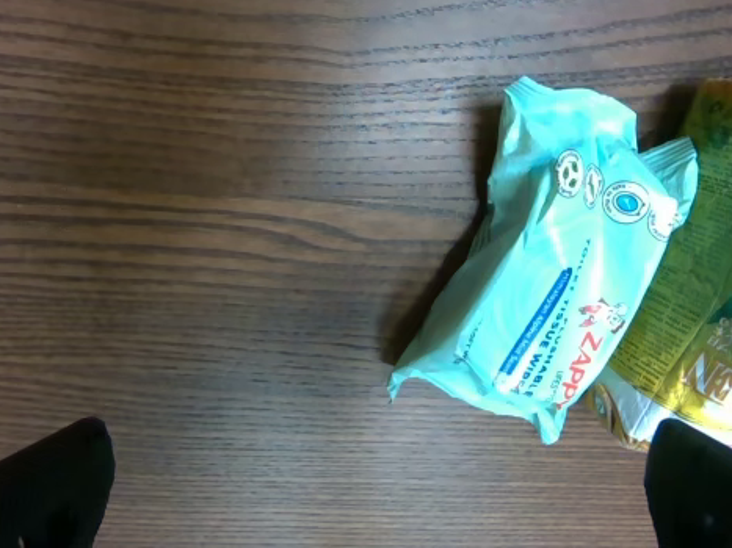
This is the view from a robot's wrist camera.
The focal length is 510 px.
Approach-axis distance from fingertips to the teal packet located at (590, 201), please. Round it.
Around 3 inches to go.
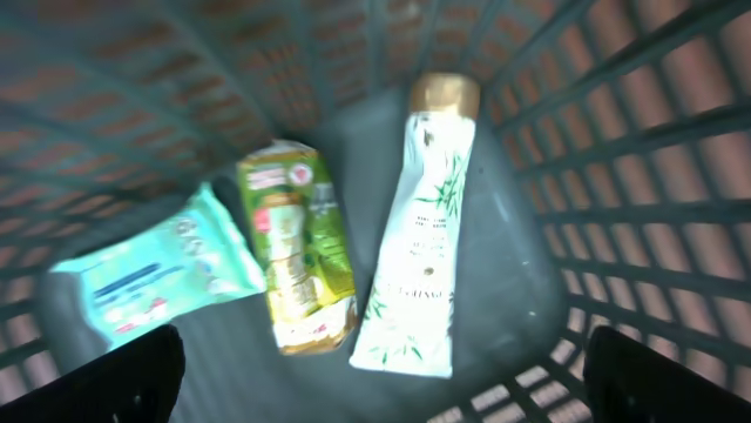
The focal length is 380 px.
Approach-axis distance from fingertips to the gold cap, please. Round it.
Around 8 inches to go.
